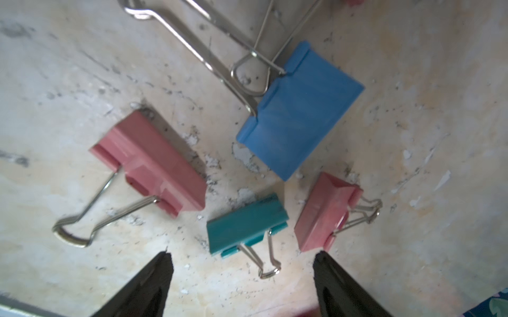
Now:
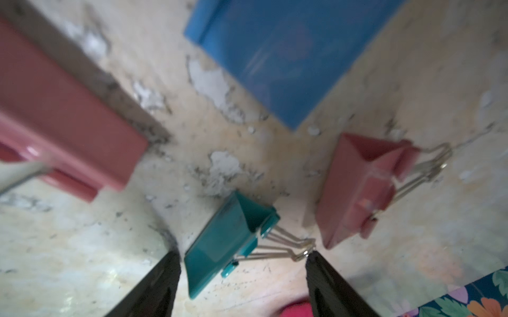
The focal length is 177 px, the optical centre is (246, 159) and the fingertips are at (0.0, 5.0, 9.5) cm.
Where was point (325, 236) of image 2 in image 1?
[300, 244]
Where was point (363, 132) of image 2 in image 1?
[332, 173]
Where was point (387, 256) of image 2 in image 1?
[372, 273]
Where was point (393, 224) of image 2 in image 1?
[368, 242]
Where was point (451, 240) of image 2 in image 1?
[426, 259]
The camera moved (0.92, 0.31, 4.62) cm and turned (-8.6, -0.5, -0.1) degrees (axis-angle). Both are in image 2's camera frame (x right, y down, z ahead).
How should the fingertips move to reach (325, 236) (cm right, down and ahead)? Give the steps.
Match in image 1: (300, 244)
Lens distortion: small, but non-square pixels can throw off triangulation
Estimated depth ≈ 9.3 cm
Right of the camera ≈ 4.2 cm
Down from the camera ≈ 3.8 cm
Offset = (right, down, depth) - fingertips = (4.2, 3.8, 9.3) - (0.0, 5.0, 9.5) = (4.2, -1.2, -0.2) cm
If I closed now, would that point be between the fingertips? maybe
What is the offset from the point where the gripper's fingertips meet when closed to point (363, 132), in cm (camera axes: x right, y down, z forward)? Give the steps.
Match in image 1: (332, 173)
Lens distortion: small
Without the rotation = (332, 173) rotated by (8.6, 0.5, 0.1) degrees = (334, 147)
Shift in x = 334 - 363 = -29 px
Pixels from centre = 334 - 246 = 88 px
Depth = (focal length * move right - pixels from centre * move ahead) / shift = (177 * 0.92 - 88 * 4.62) / (-29) = (162.84 - 406.56) / (-29) = -243.72 / (-29) = 8.4 cm
Right of the camera = (x - centre x) * depth / focal length = (363 - 246) * 8.4 / 177 = 5.6 cm
Down from the camera = (y - centre y) * depth / focal length = (132 - 159) * 8.4 / 177 = -1.3 cm
Offset = (right, down, depth) - fingertips = (5.6, -1.3, 8.4) - (0.0, 5.0, 9.5) = (5.6, -6.3, -1.1) cm
If I closed now, would that point be between the fingertips? no
